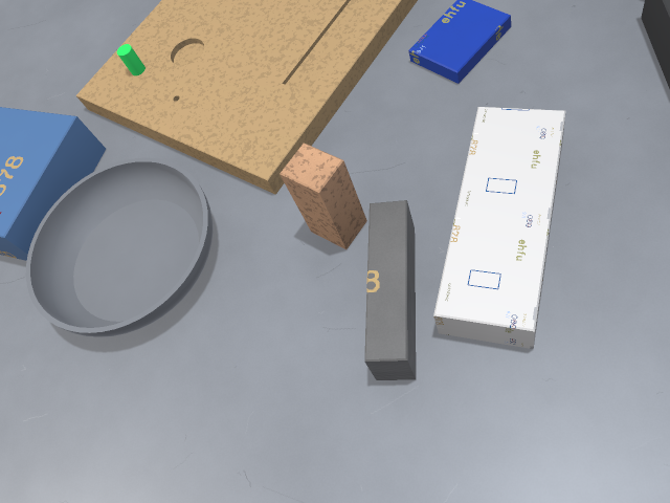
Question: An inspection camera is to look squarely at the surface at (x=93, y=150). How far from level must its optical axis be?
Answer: 0 deg.

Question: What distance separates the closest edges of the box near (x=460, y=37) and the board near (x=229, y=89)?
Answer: 1.0 inches.

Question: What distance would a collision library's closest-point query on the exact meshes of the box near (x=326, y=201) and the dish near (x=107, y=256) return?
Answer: 2.2 inches.

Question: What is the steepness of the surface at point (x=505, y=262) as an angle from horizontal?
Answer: 0 deg.

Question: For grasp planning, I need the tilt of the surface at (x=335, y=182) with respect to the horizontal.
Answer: 90 deg.

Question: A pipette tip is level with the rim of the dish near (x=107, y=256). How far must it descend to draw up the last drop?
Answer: 1.0 inches.

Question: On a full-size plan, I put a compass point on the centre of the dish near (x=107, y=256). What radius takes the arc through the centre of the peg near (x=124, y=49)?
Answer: 6.1 inches.

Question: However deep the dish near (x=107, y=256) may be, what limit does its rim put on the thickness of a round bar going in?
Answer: 4.6 inches.

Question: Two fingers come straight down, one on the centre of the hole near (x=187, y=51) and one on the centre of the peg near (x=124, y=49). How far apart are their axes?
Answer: 1.6 inches.

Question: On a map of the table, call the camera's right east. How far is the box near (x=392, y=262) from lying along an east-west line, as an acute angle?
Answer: 87 deg.

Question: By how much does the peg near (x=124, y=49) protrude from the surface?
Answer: 0.8 inches.

